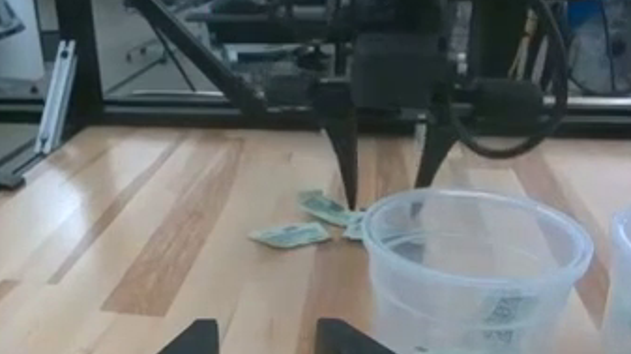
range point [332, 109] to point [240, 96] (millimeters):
325
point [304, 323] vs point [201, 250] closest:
point [304, 323]
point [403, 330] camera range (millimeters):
309
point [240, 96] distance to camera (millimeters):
750
